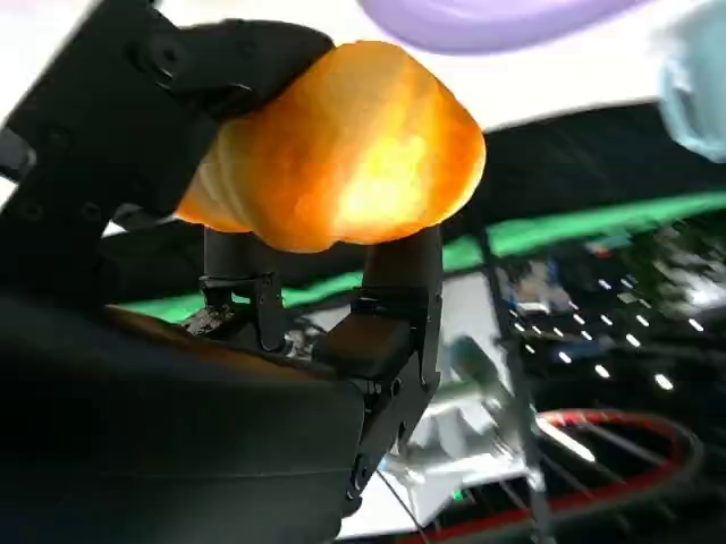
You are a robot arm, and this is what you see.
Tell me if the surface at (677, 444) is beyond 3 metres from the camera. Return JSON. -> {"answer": true}
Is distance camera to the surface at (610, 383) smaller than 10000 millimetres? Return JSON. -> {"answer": true}
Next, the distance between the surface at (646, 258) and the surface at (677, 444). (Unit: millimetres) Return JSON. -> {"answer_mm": 2024}
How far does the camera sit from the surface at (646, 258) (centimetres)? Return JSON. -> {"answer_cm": 373}
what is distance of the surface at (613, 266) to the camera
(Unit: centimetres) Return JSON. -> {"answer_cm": 363}
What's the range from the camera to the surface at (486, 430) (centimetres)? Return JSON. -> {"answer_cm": 143}
